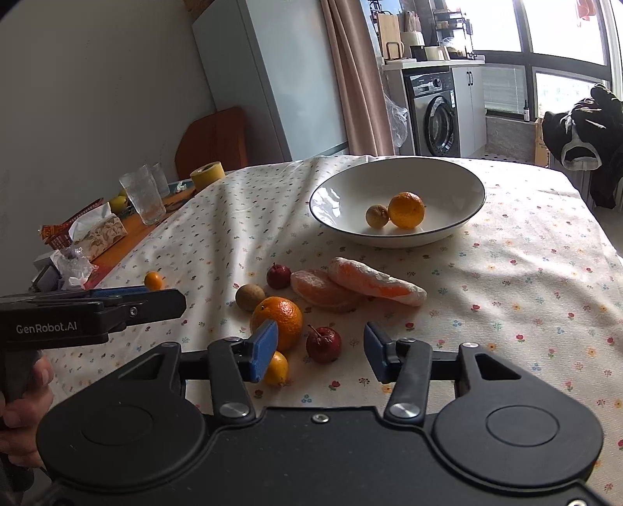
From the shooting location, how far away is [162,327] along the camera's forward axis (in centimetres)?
27.2

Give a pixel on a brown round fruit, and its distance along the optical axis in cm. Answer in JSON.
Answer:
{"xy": [250, 297], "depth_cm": 25.6}

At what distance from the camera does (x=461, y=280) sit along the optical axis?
23.0 cm

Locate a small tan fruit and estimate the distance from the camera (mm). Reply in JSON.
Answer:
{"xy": [377, 216], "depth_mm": 305}

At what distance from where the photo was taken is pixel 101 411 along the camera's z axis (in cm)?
4.5

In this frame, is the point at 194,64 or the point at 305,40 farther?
the point at 194,64

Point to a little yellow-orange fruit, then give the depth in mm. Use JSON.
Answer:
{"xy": [277, 369], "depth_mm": 188}

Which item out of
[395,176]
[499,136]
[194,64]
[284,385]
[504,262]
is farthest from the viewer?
[499,136]

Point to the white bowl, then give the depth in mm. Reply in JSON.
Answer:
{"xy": [463, 187], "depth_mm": 313}

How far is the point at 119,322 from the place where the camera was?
0.117m

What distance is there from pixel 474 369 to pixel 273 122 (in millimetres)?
1143

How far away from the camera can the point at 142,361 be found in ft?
0.241

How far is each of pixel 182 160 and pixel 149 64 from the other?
0.551 m

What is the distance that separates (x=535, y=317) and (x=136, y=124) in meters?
1.516

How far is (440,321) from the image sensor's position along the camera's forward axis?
0.207 meters

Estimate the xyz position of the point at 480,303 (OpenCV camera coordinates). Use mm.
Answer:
(130, 37, 207)

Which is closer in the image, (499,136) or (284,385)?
(284,385)

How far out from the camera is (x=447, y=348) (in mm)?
186

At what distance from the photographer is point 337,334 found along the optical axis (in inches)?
8.10

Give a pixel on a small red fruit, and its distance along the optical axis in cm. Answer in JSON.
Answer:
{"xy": [324, 343], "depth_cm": 19.9}

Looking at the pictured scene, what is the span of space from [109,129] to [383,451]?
148.5 cm

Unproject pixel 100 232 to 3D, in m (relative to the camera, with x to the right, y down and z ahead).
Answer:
(-0.484, -0.054, 0.506)
